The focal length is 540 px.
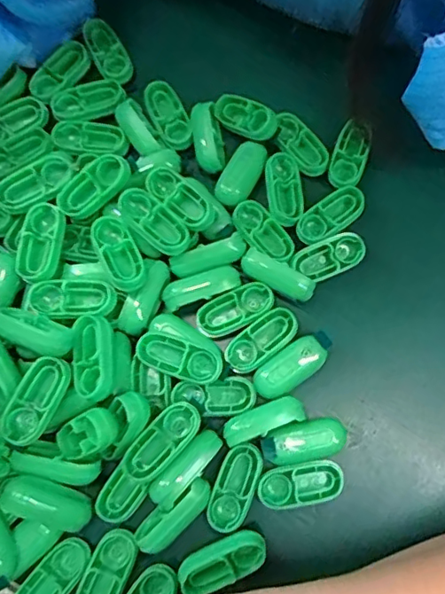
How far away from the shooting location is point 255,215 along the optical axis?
0.809ft

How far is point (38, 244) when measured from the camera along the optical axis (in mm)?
239

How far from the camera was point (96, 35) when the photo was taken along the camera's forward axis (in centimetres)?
27.7

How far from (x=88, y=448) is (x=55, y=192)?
4.26 inches

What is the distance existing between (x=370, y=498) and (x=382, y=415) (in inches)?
1.33

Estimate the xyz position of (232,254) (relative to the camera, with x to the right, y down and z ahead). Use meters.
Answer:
(0.005, -0.019, 0.238)

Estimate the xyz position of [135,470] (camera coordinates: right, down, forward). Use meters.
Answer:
(-0.032, 0.066, 0.212)

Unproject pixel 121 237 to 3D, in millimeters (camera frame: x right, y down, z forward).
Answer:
(-41, -25, 238)

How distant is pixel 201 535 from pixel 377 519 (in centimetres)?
7.0

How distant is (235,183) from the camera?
0.245 metres

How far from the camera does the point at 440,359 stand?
0.754 ft

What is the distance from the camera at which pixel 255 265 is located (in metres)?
0.236

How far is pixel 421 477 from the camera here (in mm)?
214

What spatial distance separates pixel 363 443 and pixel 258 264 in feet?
0.288

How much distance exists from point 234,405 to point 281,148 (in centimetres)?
11.8

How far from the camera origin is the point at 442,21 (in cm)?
21.5

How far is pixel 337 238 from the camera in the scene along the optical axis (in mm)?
235
